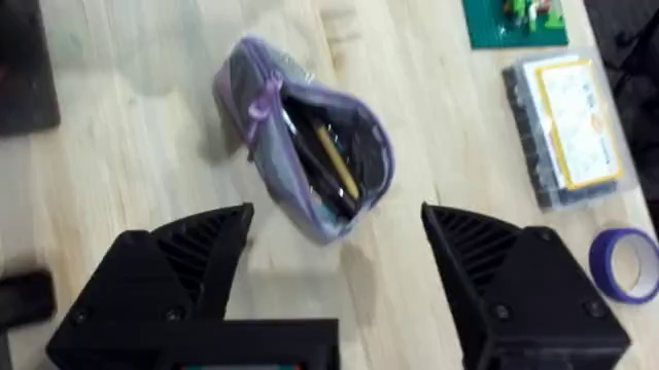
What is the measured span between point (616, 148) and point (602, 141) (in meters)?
0.027

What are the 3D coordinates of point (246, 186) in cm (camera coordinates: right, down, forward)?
(-9.4, 0.7, 40.6)

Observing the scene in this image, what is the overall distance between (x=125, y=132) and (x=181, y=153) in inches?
2.32

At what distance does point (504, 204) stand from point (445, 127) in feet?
0.403

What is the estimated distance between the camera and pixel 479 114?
1.606 feet

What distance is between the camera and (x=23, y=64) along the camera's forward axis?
0.360 meters

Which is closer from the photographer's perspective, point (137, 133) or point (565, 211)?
point (137, 133)

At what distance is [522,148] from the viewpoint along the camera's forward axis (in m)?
0.498

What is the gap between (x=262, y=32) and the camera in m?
0.434

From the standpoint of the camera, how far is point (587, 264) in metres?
0.498

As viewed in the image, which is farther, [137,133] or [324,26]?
[324,26]

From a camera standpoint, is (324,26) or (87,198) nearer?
(87,198)

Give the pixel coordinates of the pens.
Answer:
(341, 164)

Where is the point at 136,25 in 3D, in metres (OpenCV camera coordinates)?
(-0.211, -0.166, 0.402)

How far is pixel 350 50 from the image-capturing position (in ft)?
1.502

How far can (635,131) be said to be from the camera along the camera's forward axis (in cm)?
173.5

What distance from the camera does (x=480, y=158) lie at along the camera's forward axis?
480 mm

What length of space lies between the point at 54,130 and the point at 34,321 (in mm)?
180
